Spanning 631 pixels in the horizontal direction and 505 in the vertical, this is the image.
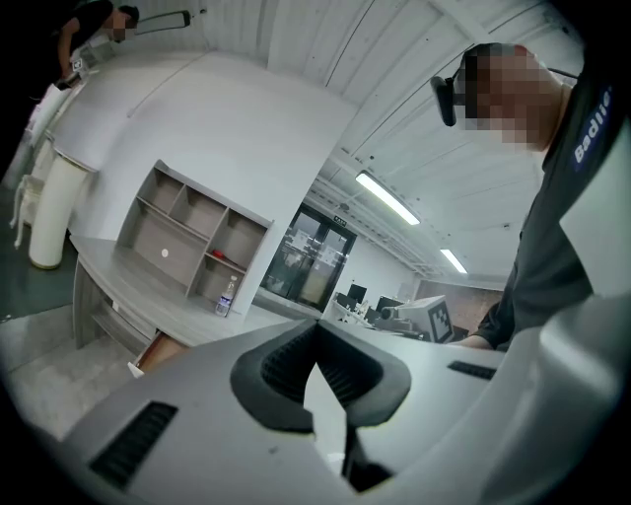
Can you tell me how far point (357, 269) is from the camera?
401.2 centimetres

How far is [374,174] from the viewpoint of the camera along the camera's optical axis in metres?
2.106

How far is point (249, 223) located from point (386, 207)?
8.373 ft

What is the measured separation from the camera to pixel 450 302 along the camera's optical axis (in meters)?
3.232

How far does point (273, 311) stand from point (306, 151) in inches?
121.09

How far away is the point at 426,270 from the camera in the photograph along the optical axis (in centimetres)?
407.4

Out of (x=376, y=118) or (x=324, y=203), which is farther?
(x=324, y=203)

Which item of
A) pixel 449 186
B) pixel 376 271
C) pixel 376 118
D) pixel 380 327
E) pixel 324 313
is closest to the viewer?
pixel 380 327

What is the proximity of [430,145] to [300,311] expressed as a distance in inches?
157.74

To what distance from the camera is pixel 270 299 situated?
337.3 centimetres

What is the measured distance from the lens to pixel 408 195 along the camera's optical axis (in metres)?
2.144

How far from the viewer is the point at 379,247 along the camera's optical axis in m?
4.224

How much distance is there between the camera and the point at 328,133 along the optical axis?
41.71 inches

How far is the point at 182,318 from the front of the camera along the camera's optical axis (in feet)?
1.533

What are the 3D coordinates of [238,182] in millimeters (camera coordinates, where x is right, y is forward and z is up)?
(-501, 854, 432)

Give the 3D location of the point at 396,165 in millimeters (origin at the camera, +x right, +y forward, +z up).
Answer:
(1117, 1735, 1160)

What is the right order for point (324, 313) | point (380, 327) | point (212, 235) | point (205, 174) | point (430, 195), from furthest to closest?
1. point (324, 313)
2. point (430, 195)
3. point (205, 174)
4. point (212, 235)
5. point (380, 327)

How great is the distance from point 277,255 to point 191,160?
2.875m

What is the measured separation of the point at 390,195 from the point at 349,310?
2.360 metres

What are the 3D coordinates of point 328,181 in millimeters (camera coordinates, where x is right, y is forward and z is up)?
(248, 2625, 1261)

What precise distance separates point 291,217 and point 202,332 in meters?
0.794

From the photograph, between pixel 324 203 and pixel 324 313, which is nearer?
pixel 324 203

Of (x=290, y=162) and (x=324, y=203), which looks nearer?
(x=290, y=162)
